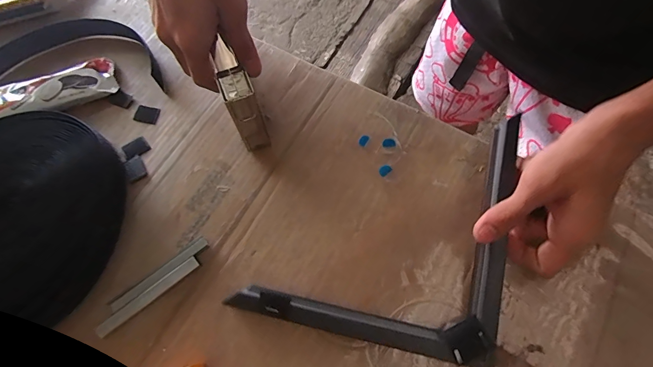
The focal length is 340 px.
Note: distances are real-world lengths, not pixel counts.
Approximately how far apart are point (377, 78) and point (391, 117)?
1026 mm

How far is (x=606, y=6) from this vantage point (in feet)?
1.14

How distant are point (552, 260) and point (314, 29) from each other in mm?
1410

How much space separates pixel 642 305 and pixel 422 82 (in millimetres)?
446

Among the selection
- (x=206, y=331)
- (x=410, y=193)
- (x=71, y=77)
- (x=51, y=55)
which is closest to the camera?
(x=206, y=331)

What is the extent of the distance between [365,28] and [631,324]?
1.40 m

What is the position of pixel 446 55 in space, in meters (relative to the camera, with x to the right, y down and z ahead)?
(0.180, -0.192, 0.517)

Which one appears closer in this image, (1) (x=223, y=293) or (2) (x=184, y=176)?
(1) (x=223, y=293)

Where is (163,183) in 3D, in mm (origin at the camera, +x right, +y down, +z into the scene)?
(-151, 0, 319)

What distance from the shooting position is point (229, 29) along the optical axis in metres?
0.27

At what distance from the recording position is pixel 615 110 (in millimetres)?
231

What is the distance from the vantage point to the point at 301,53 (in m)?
1.39

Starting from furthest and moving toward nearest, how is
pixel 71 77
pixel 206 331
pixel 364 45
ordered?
pixel 364 45, pixel 71 77, pixel 206 331

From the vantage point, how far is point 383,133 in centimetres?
33.1

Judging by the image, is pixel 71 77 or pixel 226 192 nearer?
pixel 226 192

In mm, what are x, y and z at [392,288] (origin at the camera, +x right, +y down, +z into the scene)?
(54, 85, 278)

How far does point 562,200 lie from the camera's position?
0.23 meters

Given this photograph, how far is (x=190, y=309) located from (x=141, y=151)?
0.16 meters

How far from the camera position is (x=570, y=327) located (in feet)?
0.85

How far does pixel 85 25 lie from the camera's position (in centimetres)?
37.7

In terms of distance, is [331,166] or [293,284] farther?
[331,166]

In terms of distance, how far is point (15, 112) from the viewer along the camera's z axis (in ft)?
1.11

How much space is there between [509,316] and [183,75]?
0.38 meters
